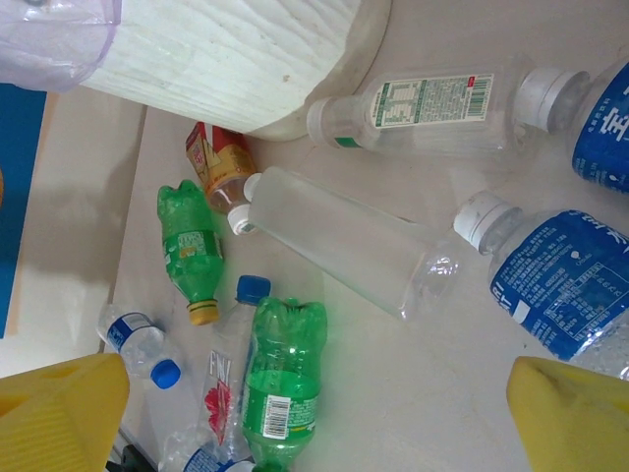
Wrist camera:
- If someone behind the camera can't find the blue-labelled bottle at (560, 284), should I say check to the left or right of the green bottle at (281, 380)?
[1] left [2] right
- [2] right
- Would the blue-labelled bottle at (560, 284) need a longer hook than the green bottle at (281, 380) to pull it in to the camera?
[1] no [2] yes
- [1] no
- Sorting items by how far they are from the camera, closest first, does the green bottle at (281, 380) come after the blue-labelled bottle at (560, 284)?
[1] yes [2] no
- [1] yes
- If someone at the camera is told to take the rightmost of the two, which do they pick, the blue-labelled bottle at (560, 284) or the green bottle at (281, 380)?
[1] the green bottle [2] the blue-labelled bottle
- [2] the blue-labelled bottle
